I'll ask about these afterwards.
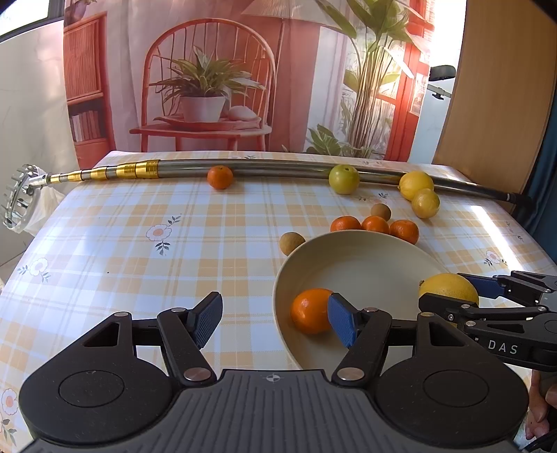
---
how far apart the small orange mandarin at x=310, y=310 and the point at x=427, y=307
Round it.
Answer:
0.10 m
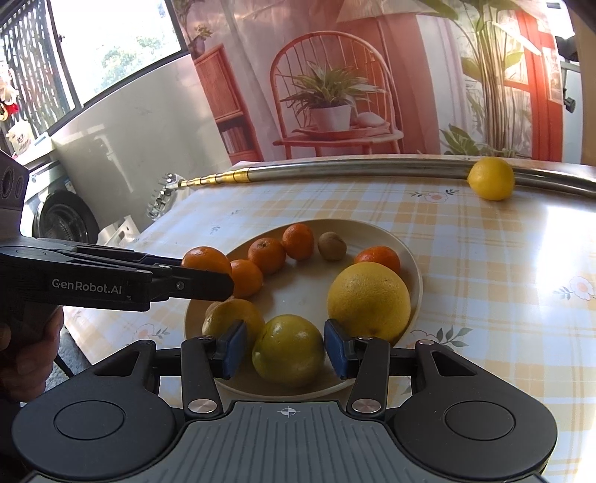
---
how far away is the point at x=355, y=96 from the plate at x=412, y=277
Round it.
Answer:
0.72 m
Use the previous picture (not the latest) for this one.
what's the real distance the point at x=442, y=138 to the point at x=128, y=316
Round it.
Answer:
0.85 m
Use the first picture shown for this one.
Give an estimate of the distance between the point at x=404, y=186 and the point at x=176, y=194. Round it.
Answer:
0.36 m
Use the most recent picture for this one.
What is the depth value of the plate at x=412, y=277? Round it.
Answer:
0.19 m
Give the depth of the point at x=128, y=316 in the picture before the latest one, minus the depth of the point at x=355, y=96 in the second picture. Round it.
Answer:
-0.61 m
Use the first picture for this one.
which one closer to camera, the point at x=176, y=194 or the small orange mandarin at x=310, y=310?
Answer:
The small orange mandarin at x=310, y=310
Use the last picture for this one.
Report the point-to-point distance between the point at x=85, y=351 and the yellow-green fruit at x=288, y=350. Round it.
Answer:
0.31 m
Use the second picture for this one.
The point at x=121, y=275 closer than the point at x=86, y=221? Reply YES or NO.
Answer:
YES
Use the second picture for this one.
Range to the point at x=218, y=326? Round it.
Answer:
0.16 m
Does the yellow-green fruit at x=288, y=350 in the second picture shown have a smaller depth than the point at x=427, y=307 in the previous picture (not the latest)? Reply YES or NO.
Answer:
YES
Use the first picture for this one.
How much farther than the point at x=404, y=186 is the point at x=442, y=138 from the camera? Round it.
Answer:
0.24 m
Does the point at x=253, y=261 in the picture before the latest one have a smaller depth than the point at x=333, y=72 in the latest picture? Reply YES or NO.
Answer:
YES
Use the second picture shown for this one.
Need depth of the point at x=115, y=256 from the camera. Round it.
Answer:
0.18 m
